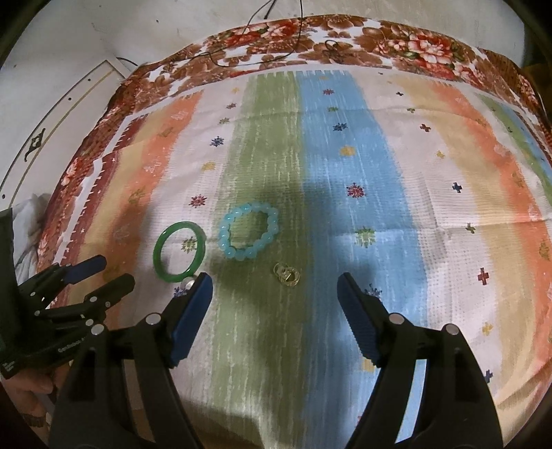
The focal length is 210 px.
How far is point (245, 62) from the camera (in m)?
0.47
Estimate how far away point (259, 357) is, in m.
0.16
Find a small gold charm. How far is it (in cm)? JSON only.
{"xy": [288, 275], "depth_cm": 19.3}
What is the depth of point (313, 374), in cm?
14.5
